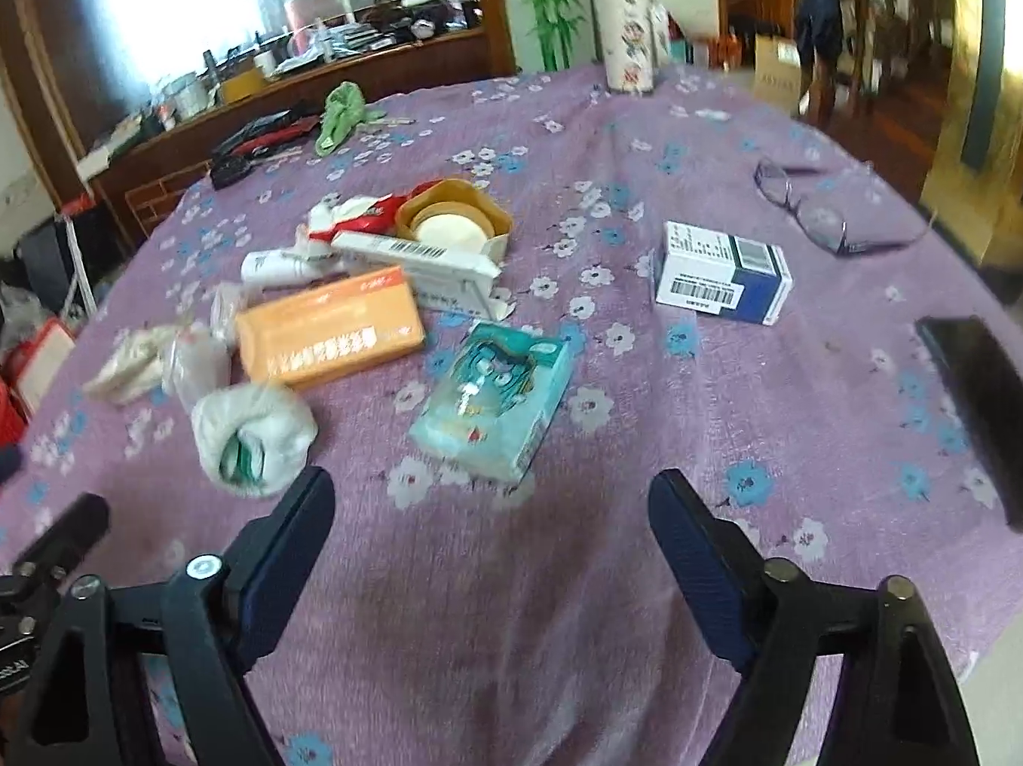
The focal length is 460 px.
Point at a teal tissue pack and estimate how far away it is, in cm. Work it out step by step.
Pixel: (494, 398)
Edges: (445, 373), (549, 424)
Size in the image = sqrt((549 - 445)^2 + (424 - 373)^2) = 116 px
Real size: about 5.5 cm
Distance = focal length * real size / size in the image = 460 * 5.5 / 116 = 21.8 cm
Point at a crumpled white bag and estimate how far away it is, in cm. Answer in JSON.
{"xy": [252, 429], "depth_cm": 19.2}
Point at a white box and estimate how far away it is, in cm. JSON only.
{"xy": [423, 272], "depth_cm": 26.1}
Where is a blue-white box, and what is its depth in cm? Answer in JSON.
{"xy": [721, 272], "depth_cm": 22.6}
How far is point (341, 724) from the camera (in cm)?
12.5
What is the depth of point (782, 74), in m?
2.365
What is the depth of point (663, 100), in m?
0.529
